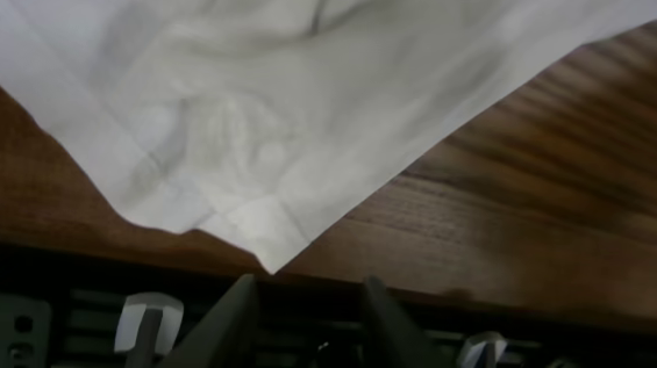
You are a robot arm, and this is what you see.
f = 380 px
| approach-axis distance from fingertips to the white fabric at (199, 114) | 6.5 cm |
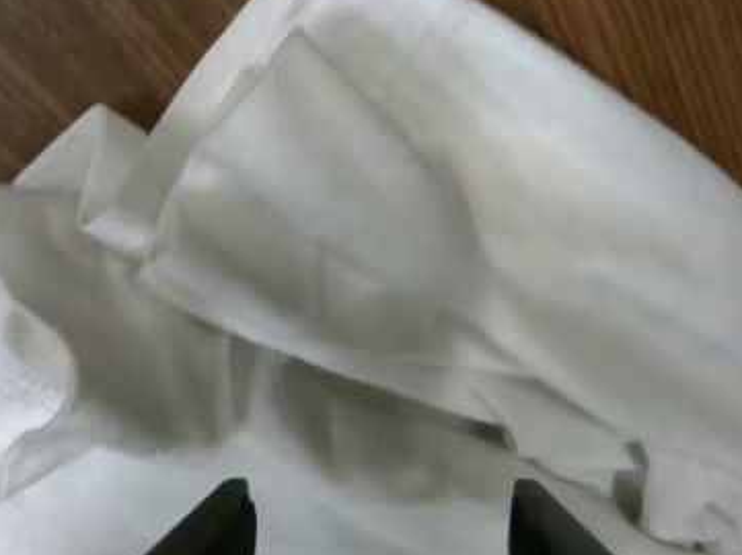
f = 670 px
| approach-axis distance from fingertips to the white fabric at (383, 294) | 4.6 cm |
